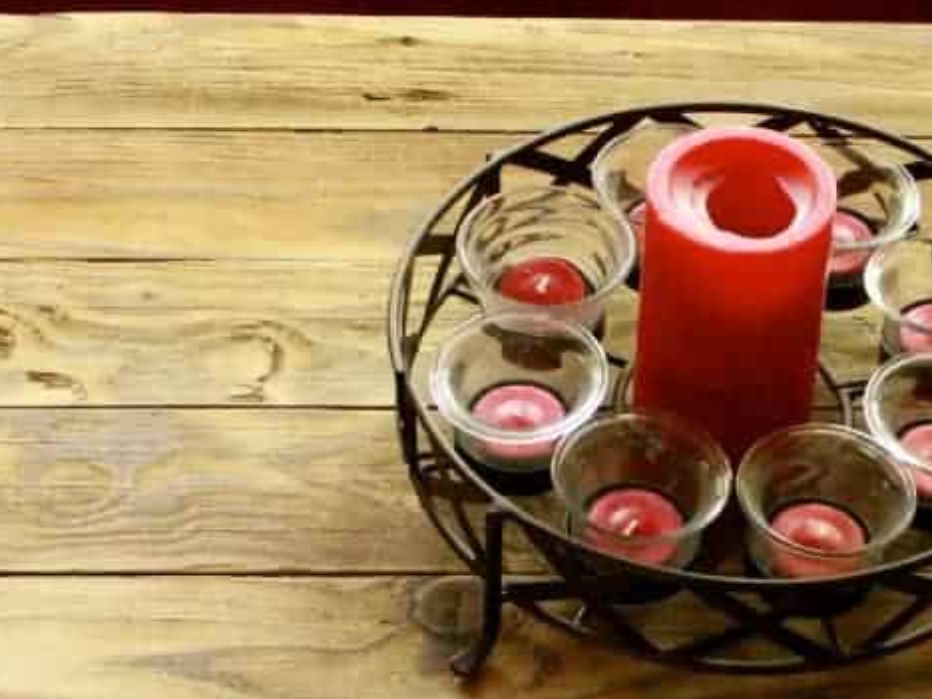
Question: Depth to the red pillar candle at <733, 283>, please.
Answer: 1.3 m.

Question: Estimate the distance that separates the glass votive cup at <546, 253> and the black metal candle holder at <719, 572>.
Answer: 0.2 m.

Question: Estimate the camera's range to the black metal candle holder at <719, 572>.
Answer: 1.4 m.

Question: Please report the distance between the lens and the glass votive cup at <546, 253>.
Answer: 1.5 m.

Question: Which is the more faraway one, pixel <721, 311> or pixel <281, 172>?
Answer: Pixel <281, 172>.

Question: Depth of pixel <807, 474> from the viewer?
Answer: 1.4 m.

Question: What's the range from the camera to pixel <919, 407>?
Answer: 1.4 m.

